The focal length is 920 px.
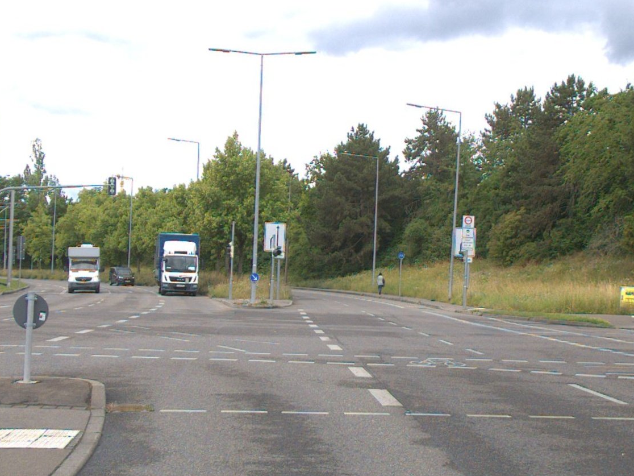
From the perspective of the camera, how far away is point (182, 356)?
16.4 meters

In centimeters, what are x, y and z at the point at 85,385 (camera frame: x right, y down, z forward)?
(-277, 168, 1088)

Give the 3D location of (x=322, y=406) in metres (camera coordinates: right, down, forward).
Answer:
(0.06, 1.84, 10.43)

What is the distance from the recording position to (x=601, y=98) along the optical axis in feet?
227

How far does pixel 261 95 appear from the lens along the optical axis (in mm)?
43006

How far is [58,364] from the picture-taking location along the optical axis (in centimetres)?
1445

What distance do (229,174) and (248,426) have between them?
2148 inches

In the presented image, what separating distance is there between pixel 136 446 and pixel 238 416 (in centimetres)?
182

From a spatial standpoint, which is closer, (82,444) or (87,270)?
(82,444)

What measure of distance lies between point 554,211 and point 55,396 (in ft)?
211

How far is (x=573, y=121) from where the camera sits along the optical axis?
207 ft

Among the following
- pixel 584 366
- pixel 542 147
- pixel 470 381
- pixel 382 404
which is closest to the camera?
pixel 382 404

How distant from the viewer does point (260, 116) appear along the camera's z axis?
141 ft

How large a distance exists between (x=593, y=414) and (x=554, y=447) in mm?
2399

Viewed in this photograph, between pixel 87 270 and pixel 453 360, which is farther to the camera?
pixel 87 270

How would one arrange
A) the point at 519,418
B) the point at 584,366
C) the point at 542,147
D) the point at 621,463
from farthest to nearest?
the point at 542,147, the point at 584,366, the point at 519,418, the point at 621,463

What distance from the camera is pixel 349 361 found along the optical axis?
639 inches

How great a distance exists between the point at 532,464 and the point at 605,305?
3319 cm

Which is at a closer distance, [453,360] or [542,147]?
[453,360]

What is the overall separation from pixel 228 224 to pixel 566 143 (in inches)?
1010

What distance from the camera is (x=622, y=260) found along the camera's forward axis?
59.1m

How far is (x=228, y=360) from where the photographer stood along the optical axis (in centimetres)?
1604

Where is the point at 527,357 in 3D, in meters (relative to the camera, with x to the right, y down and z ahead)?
(4.16, 2.25, 18.15)
